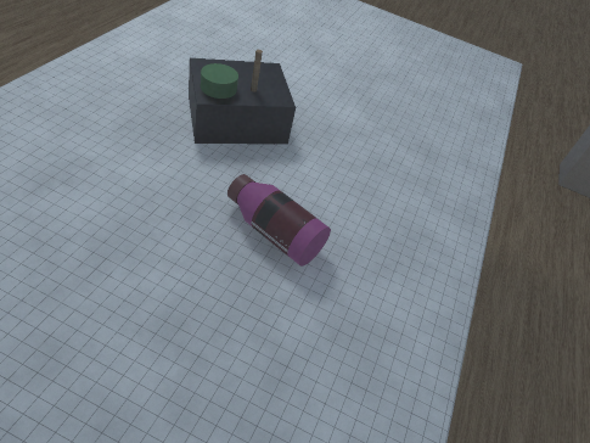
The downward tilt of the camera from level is 46°.
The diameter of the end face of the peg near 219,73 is 0.042 m.
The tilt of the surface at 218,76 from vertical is 89°.
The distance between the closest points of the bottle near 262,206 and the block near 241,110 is 0.089 m.
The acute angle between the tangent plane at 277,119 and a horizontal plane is 90°.
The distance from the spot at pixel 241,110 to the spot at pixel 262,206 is 0.145 m.
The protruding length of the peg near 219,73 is 0.019 m.
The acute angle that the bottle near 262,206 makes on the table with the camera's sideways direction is 41°.
